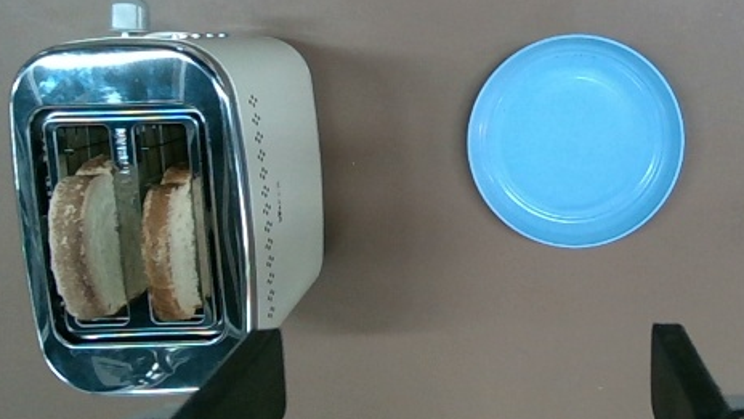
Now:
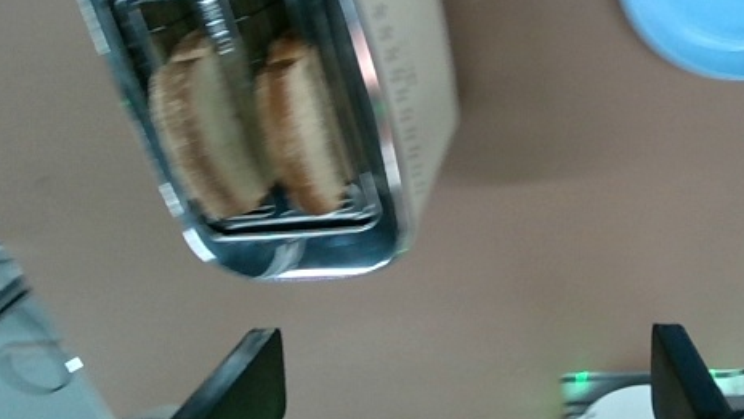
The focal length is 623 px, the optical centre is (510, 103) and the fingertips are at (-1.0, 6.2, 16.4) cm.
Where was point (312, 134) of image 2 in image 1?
[182, 247]
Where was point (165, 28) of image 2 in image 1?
[74, 151]
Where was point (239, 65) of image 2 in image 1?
[132, 185]
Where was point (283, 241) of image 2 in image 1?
[130, 352]
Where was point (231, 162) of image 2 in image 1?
[102, 266]
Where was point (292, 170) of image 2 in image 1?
[157, 273]
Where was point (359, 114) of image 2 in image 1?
[227, 238]
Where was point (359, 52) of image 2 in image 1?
[236, 185]
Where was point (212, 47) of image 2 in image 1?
[112, 168]
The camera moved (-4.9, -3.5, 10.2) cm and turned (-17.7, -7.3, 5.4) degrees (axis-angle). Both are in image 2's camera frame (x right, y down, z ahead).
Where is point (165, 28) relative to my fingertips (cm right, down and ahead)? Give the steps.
In image 1: (74, 151)
Lens distortion: small, but there's too little parallax to triangulate reliably
Estimated depth ≈ 33.8 cm
Right of the camera ≈ -18.9 cm
Down from the camera ≈ -4.1 cm
From the fingertips = (right, down, depth) - fingertips = (-18.9, -4.1, 33.8) - (-1.0, 6.2, 16.4) = (-17.9, -10.3, 17.4) cm
If I closed now, would that point be between the fingertips? no
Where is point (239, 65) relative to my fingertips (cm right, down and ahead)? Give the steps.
In image 1: (132, 185)
Lens distortion: too large to triangulate
Estimated depth ≈ 34.2 cm
Right of the camera = (x - centre x) · depth / focal length = (239 - 510) · 34.2 / 623 = -14.9 cm
Down from the camera = (y - centre y) · depth / focal length = (65 - 103) · 34.2 / 623 = -2.1 cm
From the fingertips = (right, down, depth) - fingertips = (-14.9, -2.1, 34.2) - (-1.0, 6.2, 16.4) = (-13.9, -8.3, 17.8) cm
If I closed now, would that point be between the fingertips? no
